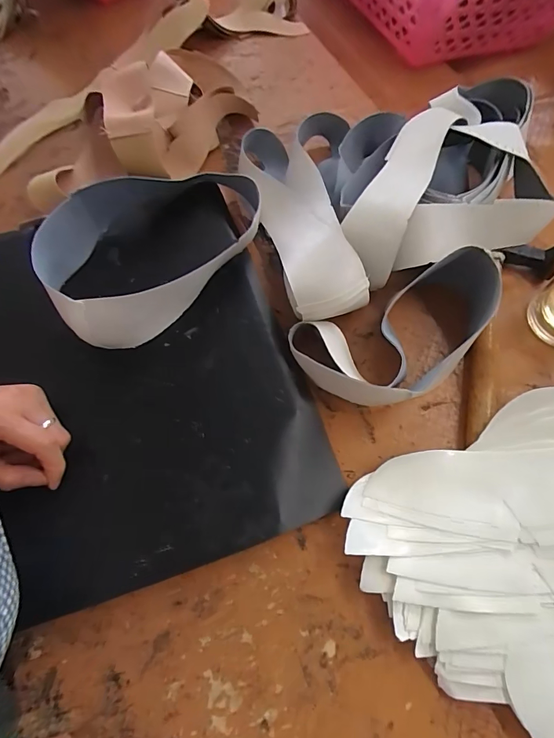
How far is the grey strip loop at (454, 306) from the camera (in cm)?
38.1
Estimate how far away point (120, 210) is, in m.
0.38
